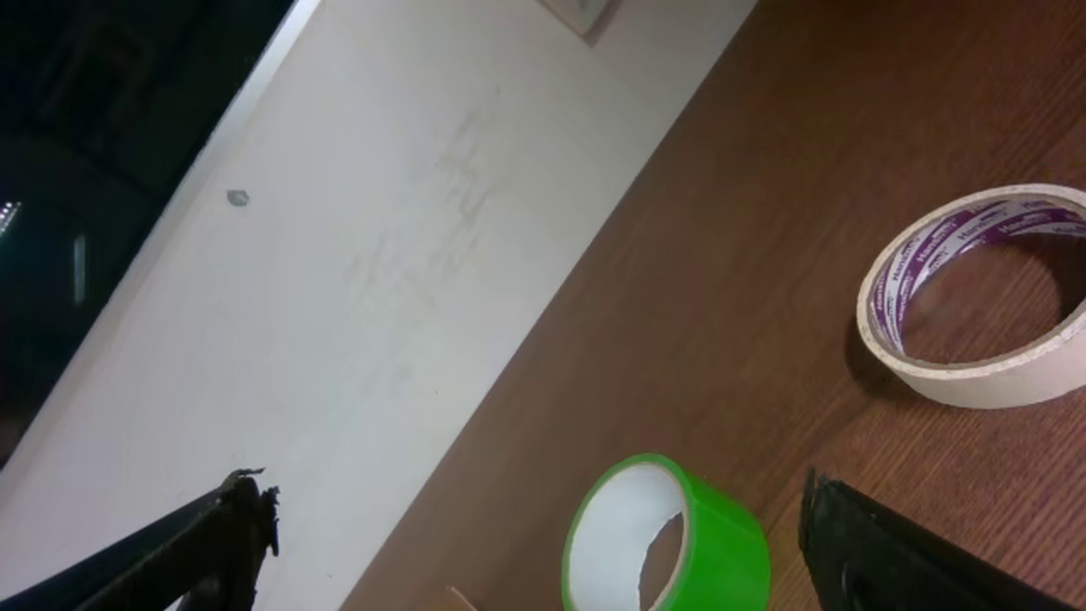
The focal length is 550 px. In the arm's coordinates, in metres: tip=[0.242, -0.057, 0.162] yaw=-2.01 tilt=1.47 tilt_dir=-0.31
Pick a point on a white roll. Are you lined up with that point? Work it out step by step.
White roll: at (976, 289)
Spot straight below the gripper: below the picture
Error right in the picture ≈ 0.081 m
Error up in the picture ≈ 0.144 m
Picture right, in the arm's axes = (cos(yaw), sin(yaw)) = (cos(-2.01), sin(-2.01)) = (-0.425, -0.905)
Picture up, in the arm's axes = (-sin(yaw), cos(yaw)) = (0.905, -0.425)
Move = error right · picture right + error up · picture up = 0.081 · (-0.425, -0.905) + 0.144 · (0.905, -0.425) = (0.096, -0.135) m
Target = tip + move = (0.242, -0.057) + (0.096, -0.135) = (0.338, -0.192) m
Length of the move = √(0.096² + (-0.135)²) = 0.166 m
Lined up (within 0.02 m)? 0.166 ≥ 0.02, so no
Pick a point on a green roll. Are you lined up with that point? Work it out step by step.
Green roll: at (666, 535)
Spot straight below the gripper: below the picture
Error right in the picture ≈ -0.111 m
Error up in the picture ≈ 0.124 m
Picture right, in the arm's axes = (cos(yaw), sin(yaw)) = (cos(-2.01), sin(-2.01)) = (-0.425, -0.905)
Picture up, in the arm's axes = (-sin(yaw), cos(yaw)) = (0.905, -0.425)
Move = error right · picture right + error up · picture up = -0.111 · (-0.425, -0.905) + 0.124 · (0.905, -0.425) = (0.159, 0.048) m
Target = tip + move = (0.242, -0.057) + (0.159, 0.048) = (0.401, -0.009) m
Length of the move = √(0.159² + 0.048²) = 0.166 m
Lined up (within 0.02 m)? 0.166 ≥ 0.02, so no
